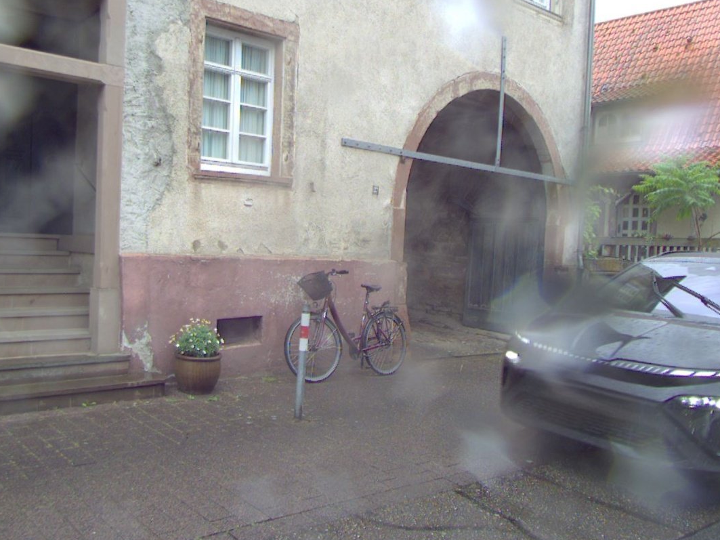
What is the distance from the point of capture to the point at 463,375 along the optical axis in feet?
25.8

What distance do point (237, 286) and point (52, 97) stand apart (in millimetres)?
3012

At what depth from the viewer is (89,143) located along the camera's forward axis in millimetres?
6207

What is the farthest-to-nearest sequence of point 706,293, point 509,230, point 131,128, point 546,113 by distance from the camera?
1. point 509,230
2. point 546,113
3. point 131,128
4. point 706,293

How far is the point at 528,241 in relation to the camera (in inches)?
459

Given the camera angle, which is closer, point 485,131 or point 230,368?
point 230,368

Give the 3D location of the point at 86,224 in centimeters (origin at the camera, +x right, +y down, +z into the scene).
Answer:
(-274, -44, 638)

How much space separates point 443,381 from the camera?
7.54 metres

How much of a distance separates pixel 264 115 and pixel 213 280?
194cm

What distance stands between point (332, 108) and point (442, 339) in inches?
167

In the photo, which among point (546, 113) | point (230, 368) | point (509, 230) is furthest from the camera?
point (509, 230)

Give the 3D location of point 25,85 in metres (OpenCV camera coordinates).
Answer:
(-3.72, -1.97, 6.98)

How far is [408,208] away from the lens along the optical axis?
13.6 metres

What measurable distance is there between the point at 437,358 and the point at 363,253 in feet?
6.04

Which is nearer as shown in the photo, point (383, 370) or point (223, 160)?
point (223, 160)

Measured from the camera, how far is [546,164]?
440 inches

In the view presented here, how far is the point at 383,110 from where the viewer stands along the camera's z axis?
833cm

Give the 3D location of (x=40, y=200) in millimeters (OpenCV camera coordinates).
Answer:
(-3601, -751, 7128)

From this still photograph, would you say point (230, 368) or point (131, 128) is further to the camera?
point (230, 368)

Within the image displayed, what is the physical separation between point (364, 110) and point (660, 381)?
4536 millimetres

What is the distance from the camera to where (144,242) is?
6174 millimetres

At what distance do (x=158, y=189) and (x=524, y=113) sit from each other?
21.4ft

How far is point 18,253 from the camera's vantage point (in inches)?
259
